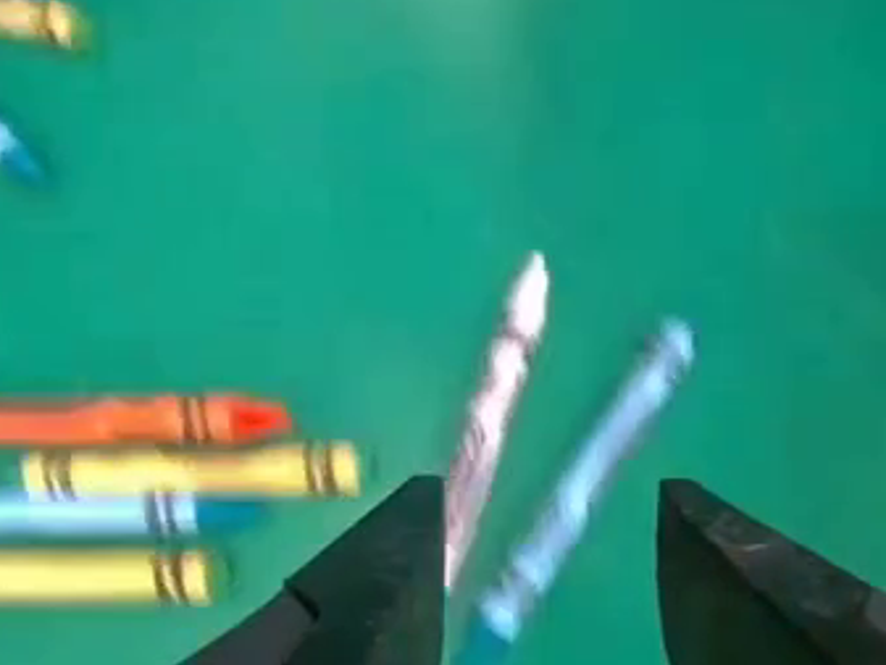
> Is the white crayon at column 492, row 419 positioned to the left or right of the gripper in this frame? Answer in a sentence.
In this image, the white crayon at column 492, row 419 sits on the gripper's left.
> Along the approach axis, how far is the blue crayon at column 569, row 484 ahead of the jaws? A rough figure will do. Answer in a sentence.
The approach depth from the fingertips to the blue crayon at column 569, row 484 is about 7 centimeters.
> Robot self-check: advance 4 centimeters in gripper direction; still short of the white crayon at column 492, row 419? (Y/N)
Y.
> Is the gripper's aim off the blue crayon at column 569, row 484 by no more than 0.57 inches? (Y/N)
N.
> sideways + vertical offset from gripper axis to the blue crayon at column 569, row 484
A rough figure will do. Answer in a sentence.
It's 1 centimeter to the right and 3 centimeters down in the gripper's frame.
